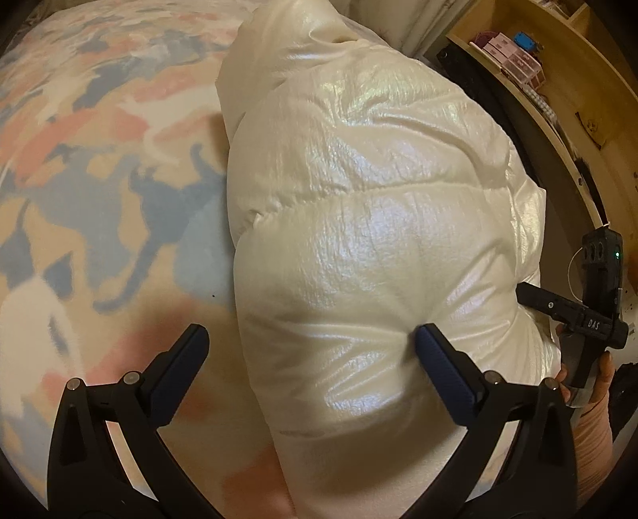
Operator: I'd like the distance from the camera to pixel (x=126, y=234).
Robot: 146 millimetres
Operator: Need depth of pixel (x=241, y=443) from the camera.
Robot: 139 millimetres
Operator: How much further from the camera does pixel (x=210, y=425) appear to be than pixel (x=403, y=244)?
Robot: 30 millimetres
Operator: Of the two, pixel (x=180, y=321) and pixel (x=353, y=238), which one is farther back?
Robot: pixel (x=180, y=321)
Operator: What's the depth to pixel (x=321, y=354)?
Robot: 98 millimetres
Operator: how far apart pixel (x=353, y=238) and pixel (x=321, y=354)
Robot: 51 millimetres
